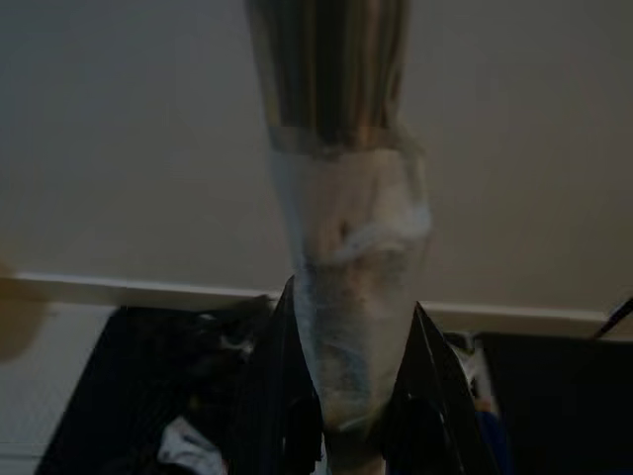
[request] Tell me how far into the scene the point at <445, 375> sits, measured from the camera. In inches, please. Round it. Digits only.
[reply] 3
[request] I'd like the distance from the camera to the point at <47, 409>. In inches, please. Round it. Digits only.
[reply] 33
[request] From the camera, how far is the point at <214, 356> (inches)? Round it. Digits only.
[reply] 33
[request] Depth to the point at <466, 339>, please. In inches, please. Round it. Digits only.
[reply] 41
